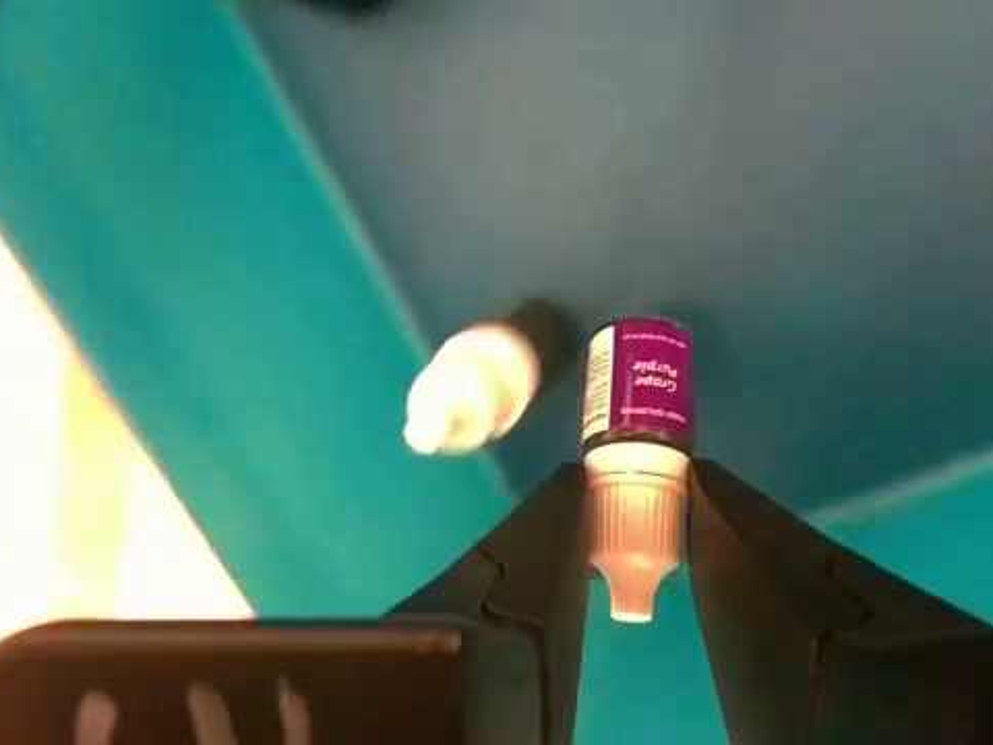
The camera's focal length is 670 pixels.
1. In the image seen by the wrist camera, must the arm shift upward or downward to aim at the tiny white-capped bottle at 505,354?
Up.
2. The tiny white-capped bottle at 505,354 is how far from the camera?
About 107 millimetres.
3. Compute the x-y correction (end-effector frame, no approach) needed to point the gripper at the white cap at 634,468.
Left 3 millimetres; up 10 millimetres.
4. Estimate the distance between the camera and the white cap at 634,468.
About 97 millimetres.
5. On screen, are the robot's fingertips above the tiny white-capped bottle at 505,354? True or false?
False.
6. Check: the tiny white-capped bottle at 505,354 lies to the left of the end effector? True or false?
True.
